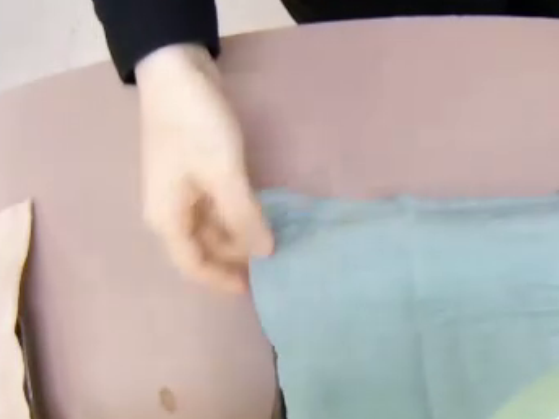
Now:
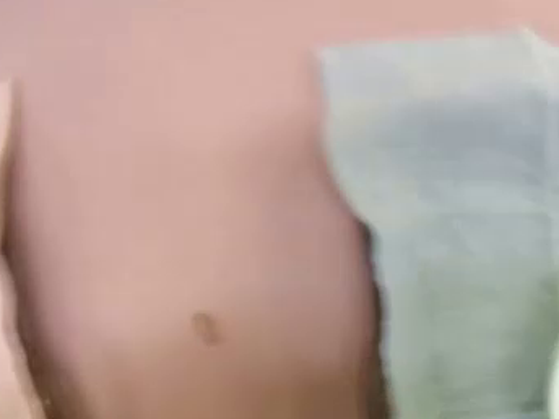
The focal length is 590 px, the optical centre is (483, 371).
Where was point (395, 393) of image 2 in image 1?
out of view
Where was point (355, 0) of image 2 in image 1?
[277, 161]
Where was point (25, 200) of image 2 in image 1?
[38, 296]
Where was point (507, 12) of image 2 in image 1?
[392, 168]
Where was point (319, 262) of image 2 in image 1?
[247, 360]
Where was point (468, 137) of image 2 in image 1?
[353, 271]
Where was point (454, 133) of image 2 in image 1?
[342, 269]
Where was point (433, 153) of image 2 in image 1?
[327, 283]
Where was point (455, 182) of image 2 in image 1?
[345, 305]
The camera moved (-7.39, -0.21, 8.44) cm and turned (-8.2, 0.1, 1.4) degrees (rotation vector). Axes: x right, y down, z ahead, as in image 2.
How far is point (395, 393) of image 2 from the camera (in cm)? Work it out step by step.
In image 1: out of view, so can't triangulate
Depth ≈ 26.8 cm
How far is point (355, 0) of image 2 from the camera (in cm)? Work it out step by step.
In image 1: (277, 161)
Lens distortion: too large to triangulate
Depth ≈ 23.6 cm
